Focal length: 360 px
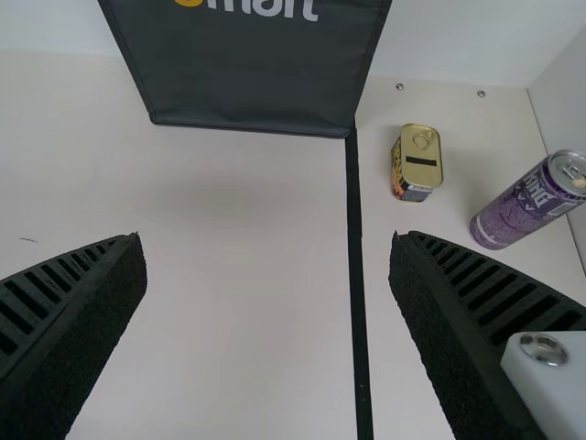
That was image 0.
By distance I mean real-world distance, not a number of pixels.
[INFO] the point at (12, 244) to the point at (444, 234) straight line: 21.8 in
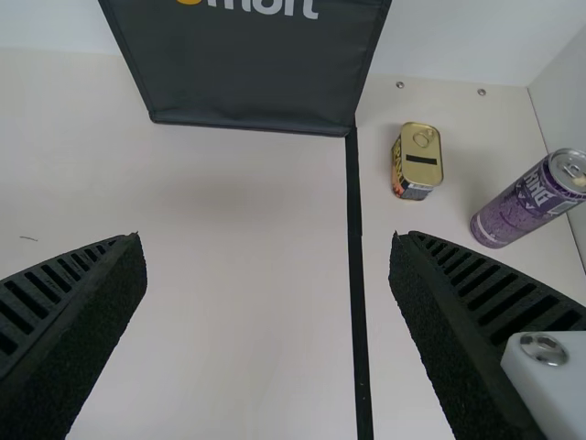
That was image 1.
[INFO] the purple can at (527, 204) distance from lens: 15.4 in
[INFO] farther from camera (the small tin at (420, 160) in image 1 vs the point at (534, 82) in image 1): The point at (534, 82) in image 1
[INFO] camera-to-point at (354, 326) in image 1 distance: 16.8 in
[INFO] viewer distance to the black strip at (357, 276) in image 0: 17.8 in
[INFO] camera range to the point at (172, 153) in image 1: 20.0 in
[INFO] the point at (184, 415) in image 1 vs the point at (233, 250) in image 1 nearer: The point at (184, 415) in image 1
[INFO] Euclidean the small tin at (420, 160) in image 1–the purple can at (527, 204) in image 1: 5.4 in
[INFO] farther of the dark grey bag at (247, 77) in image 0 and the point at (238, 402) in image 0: The dark grey bag at (247, 77) in image 0
